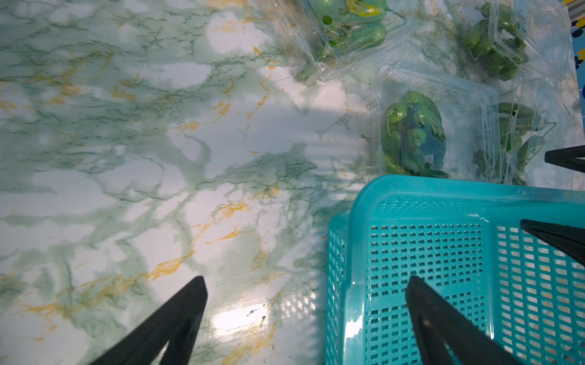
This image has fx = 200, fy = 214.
In the image, the sideways direction toward the container located at (433,116) for the gripper is right.
Increasing the gripper's distance from the teal basket located at (437,230) requires a lateral move to the left.
the on-screen vertical direction for getting the container located at (433,116) to the teal basket located at (437,230) is down
